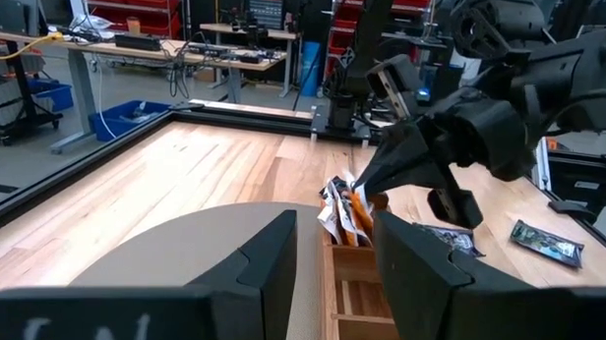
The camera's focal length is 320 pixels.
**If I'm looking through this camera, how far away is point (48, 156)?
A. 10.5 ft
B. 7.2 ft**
B

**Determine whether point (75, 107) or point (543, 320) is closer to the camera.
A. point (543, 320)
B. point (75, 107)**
A

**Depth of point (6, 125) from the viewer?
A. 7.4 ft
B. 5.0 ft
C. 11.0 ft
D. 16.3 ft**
A

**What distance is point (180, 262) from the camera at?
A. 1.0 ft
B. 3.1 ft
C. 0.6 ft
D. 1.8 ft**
A

